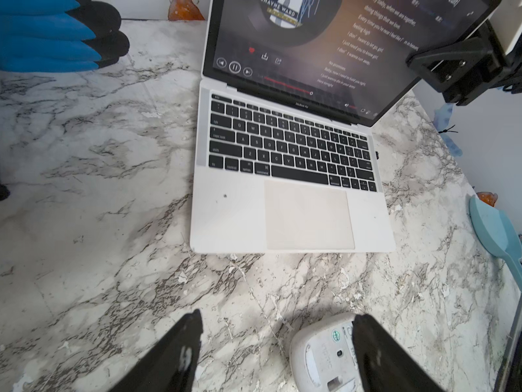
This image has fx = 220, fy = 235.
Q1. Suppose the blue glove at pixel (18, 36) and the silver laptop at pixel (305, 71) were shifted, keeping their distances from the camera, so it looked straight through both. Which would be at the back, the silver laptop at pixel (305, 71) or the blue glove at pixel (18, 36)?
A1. The silver laptop.

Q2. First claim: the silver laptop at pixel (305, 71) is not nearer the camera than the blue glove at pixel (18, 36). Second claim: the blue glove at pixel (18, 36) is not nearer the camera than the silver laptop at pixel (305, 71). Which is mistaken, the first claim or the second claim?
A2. The second claim.

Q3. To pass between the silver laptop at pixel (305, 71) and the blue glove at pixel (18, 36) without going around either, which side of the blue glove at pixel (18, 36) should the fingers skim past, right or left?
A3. Right.

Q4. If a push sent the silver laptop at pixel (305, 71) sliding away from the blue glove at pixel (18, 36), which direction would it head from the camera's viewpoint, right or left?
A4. Right.

